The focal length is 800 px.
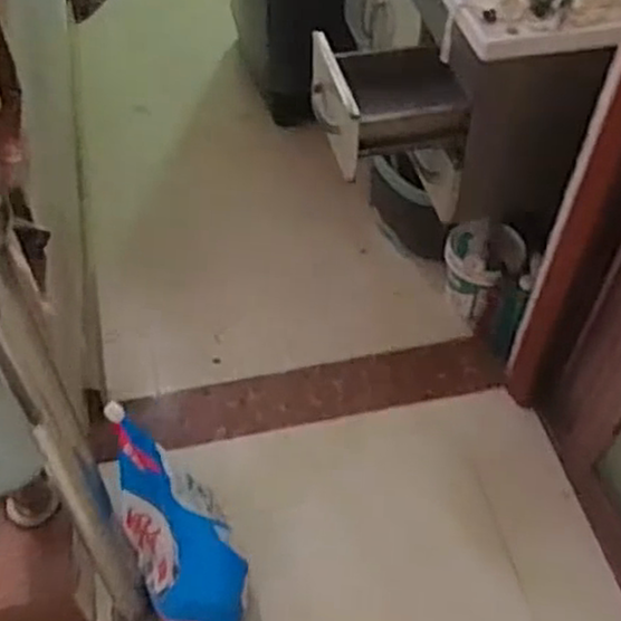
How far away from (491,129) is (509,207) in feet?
0.574

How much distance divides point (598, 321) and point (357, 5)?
3.123 ft

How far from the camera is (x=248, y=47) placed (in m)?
2.203

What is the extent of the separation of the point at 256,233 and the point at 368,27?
0.578 metres

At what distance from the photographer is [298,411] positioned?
167.6 centimetres

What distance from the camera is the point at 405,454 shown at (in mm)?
1592

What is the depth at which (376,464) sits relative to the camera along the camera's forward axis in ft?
5.224

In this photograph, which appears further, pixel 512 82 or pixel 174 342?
pixel 174 342

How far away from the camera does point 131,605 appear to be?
1339 millimetres

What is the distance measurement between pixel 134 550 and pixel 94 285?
2.584ft

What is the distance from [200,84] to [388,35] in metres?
0.919

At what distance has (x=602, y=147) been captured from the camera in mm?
1188

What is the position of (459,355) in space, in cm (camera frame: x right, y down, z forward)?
(32.3, 9.4, 173.6)

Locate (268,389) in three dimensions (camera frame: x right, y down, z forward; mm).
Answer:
(-88, 162, 1688)

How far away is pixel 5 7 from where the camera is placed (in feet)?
4.641

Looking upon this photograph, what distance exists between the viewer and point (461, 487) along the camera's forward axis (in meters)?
1.559

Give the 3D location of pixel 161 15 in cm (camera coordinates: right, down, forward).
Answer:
(-48.6, -96.8, 255.4)

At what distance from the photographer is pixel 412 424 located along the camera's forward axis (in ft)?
5.236

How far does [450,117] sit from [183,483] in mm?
728
